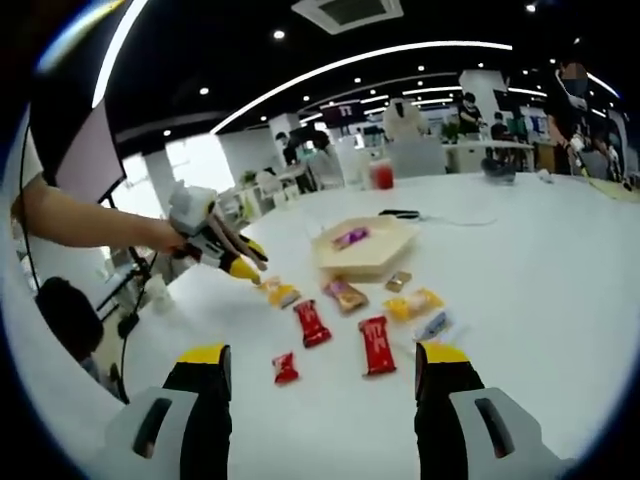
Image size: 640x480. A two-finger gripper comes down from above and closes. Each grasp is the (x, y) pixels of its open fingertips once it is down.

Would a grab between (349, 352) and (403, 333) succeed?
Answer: Yes

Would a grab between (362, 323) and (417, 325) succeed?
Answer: No

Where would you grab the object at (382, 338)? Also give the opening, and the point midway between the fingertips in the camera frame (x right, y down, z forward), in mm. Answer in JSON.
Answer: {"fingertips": [[357, 348], [396, 339]], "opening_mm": 47, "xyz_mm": [61, 111, 222]}

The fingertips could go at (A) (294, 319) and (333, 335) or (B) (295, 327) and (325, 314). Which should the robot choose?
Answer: B

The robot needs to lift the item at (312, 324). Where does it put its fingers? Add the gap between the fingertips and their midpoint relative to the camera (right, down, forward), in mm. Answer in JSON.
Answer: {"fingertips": [[294, 327], [325, 314]], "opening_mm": 48, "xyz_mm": [-19, 104, 288]}

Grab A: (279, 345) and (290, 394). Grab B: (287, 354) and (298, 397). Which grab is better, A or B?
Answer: A

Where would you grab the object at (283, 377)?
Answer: [[279, 343], [293, 396]]

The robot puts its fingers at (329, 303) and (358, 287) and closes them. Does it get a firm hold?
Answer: Yes

